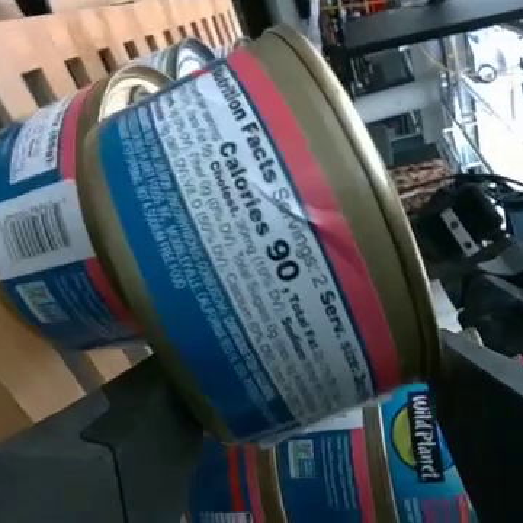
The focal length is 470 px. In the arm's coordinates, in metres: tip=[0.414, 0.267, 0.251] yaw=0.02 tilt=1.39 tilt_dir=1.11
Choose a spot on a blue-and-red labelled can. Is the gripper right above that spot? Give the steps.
Blue-and-red labelled can: pixel (243, 249)
Spot straight below the gripper: (39, 404)
Gap right in the image ≈ -0.042 m (measured in the arm's xy plane; from this camera angle, the point appears right of the landing spot)
Gap up in the image ≈ -0.004 m
Image right, in the arm's axes = (cos(yaw), sin(yaw)) = (cos(0.02), sin(0.02)) = (1.000, 0.020)
Image up, in the arm's axes = (-sin(yaw), cos(yaw)) = (-0.020, 1.000)
Move = gap right * image right + gap up * image up = -0.042 * (1.000, 0.020) + (-0.004) * (-0.020, 1.000) = (-0.042, -0.005) m
Goal = tip + move = (0.414, 0.267) + (-0.042, -0.005) = (0.372, 0.262) m
Distance to move = sqrt((-0.042)^2 + (-0.005)^2) = 0.042 m
Lined up (within 0.02 m)? 0.042 >= 0.02, so no
